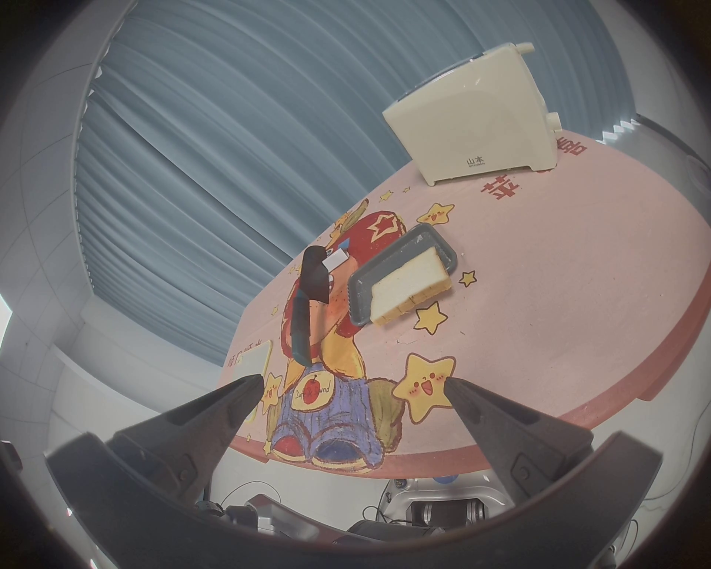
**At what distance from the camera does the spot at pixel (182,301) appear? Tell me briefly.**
Somewhere near 161.7 cm.

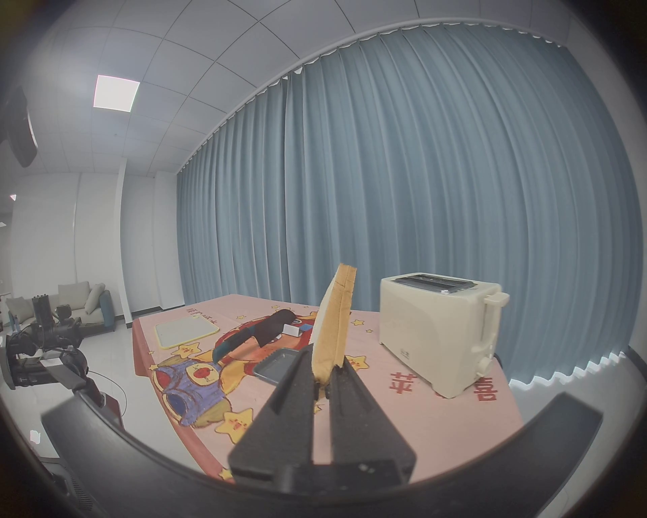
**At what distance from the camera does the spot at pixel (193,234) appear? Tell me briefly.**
Somewhere near 242.5 cm.

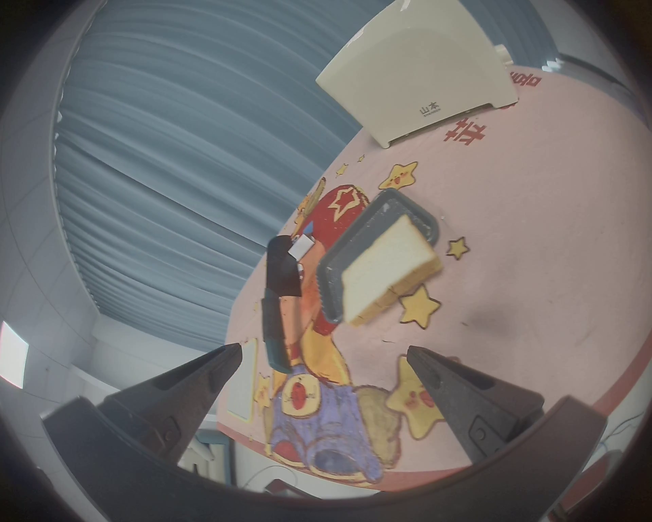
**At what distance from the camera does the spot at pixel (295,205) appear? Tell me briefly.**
Somewhere near 106.0 cm.

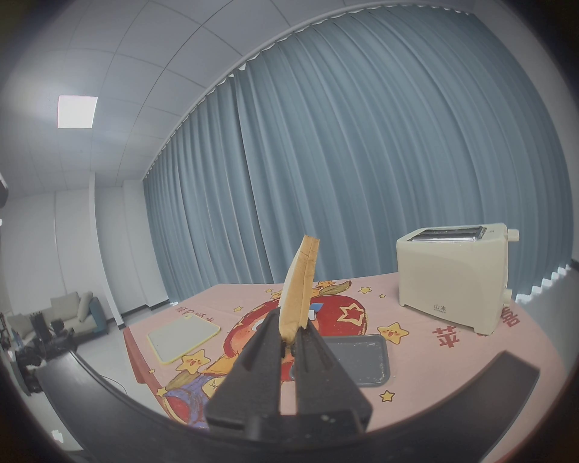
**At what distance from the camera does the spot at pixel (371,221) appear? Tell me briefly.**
Somewhere near 91.6 cm.

